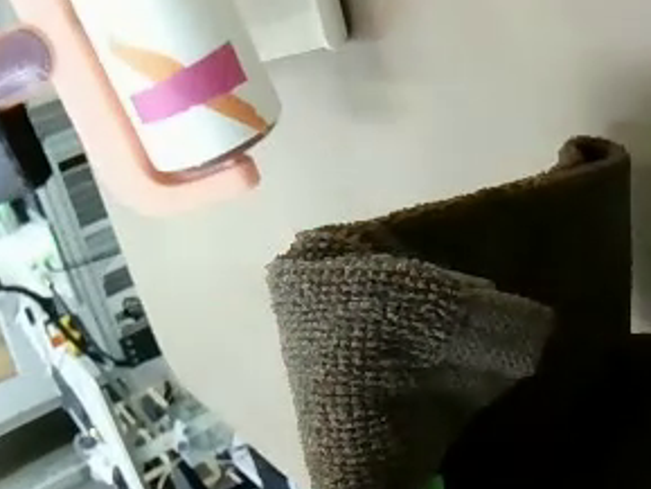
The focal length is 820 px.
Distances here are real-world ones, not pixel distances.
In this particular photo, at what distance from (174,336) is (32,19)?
49.9 cm

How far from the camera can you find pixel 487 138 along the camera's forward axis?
0.255 meters

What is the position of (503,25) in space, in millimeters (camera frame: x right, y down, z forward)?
(51, -63, 229)

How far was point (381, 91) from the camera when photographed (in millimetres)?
294

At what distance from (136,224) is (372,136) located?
407mm

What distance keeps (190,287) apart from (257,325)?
4.27 inches

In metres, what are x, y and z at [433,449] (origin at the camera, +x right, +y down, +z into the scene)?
(0.016, 0.031, 0.120)

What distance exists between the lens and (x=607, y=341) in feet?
0.542

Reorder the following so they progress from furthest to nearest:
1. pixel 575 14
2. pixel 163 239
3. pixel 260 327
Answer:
pixel 163 239, pixel 260 327, pixel 575 14

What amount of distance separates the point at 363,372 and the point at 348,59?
8.23 inches

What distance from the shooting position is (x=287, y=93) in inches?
14.12

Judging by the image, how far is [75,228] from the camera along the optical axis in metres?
1.960

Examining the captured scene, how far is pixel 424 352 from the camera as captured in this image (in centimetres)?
11.7

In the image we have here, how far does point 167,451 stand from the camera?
229.4 centimetres

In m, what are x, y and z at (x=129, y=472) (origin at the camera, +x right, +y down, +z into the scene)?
(-0.560, 0.642, 2.234)

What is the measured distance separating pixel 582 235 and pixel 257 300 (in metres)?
0.348

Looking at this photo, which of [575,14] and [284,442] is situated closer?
[575,14]

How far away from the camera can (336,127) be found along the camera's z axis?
332 mm

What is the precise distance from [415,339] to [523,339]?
0.060 ft

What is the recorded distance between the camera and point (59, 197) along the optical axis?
1941 mm

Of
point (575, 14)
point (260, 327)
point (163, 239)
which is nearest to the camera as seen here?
point (575, 14)
